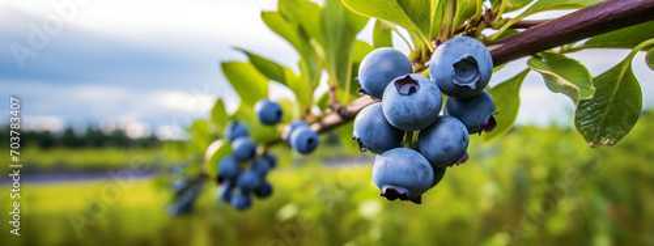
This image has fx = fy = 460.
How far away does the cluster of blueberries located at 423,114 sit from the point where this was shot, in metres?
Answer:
0.104
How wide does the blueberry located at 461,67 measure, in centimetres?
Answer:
1.4
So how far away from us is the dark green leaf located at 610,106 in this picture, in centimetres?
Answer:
13.1
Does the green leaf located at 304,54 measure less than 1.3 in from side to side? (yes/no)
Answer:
yes
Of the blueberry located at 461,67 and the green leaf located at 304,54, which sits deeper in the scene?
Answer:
green leaf
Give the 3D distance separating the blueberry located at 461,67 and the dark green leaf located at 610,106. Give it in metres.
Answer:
0.057
